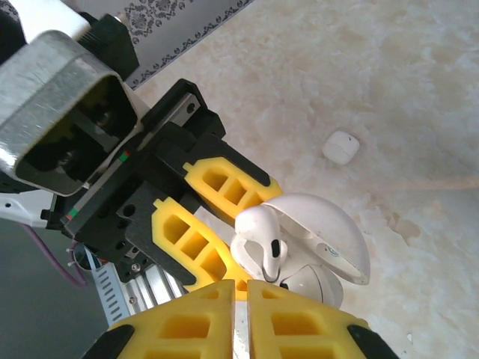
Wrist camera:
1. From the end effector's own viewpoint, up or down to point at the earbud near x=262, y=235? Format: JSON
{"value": "up"}
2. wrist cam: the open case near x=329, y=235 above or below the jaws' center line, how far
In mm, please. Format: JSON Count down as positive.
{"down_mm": -10}
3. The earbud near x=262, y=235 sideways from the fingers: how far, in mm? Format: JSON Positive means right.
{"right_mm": 7}
